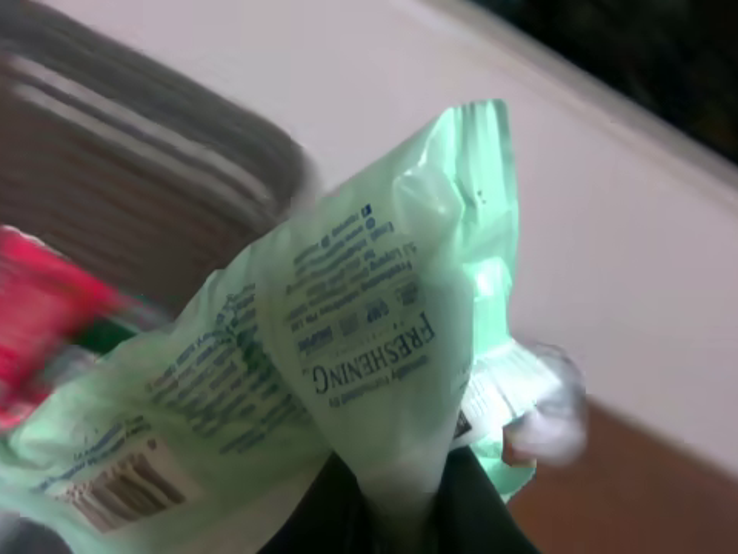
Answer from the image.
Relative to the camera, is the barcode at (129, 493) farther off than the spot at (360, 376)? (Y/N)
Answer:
Y
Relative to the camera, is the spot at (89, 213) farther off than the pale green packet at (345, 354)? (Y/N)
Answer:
Y
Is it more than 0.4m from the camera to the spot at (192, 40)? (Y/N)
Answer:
Y
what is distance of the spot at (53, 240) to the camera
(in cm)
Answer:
50.7cm
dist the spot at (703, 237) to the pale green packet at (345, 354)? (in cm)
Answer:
59.4cm
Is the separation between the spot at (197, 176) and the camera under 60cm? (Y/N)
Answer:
Y
